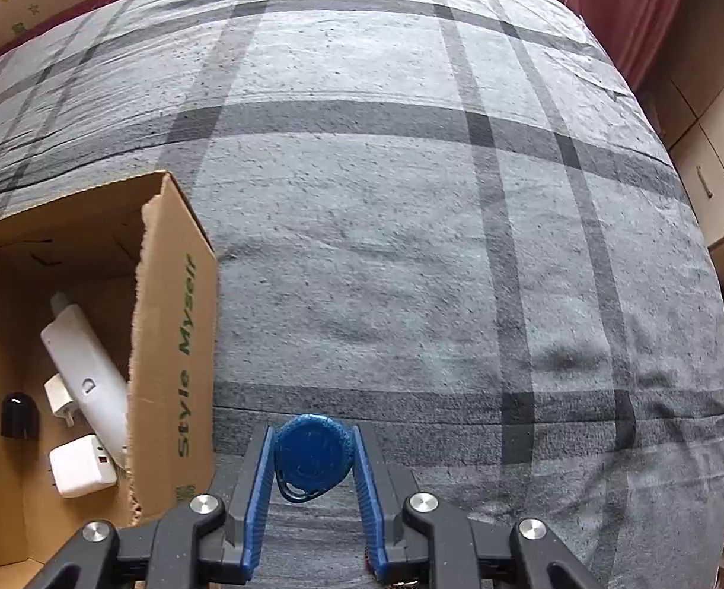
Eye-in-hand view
Question: How far back from the blue key fob seen at 313,457 is the spot at pixel 550,254 along the optical axis? (Unit: centimetres) Just the number.
Answer: 20.2

Question: Estimate the distance between the camera and the spot at pixel 102,436. (Unit: centimetres) Just the number.
Answer: 20.3

Question: Please tell me the depth of the spot at pixel 491,394 as seen from the camera. (Unit: centimetres) Just the number.
Answer: 25.3

Question: Estimate the real-world distance between the blue key fob seen at 313,457 and the spot at pixel 520,365. (Unit: centimetres) Just the number.
Answer: 21.1

